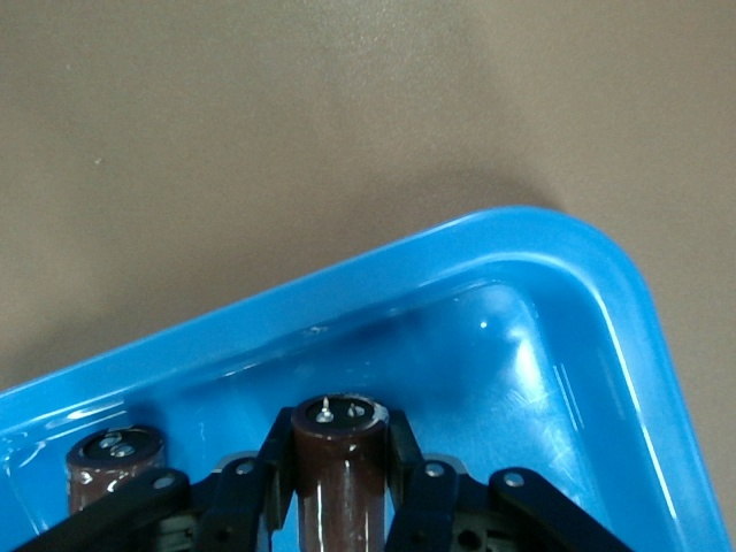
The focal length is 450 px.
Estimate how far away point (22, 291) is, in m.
0.17
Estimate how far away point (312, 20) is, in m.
0.14
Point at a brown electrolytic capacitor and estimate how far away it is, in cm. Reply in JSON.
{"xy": [336, 484], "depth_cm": 13.4}
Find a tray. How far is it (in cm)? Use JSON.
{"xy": [575, 236], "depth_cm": 10.9}
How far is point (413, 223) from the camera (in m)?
0.14
